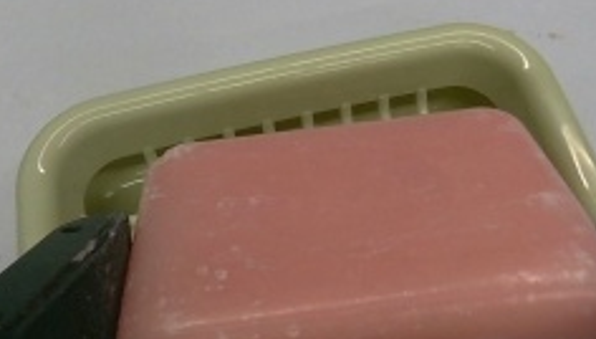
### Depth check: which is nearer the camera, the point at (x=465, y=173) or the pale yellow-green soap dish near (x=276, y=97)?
the point at (x=465, y=173)

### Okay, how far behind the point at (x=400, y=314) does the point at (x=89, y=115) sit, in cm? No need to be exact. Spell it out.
five centimetres

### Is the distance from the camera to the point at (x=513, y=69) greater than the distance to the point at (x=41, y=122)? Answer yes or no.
no

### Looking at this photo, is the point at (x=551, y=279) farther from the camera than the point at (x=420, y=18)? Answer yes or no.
no

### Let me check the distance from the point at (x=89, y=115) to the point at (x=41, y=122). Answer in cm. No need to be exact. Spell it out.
five centimetres

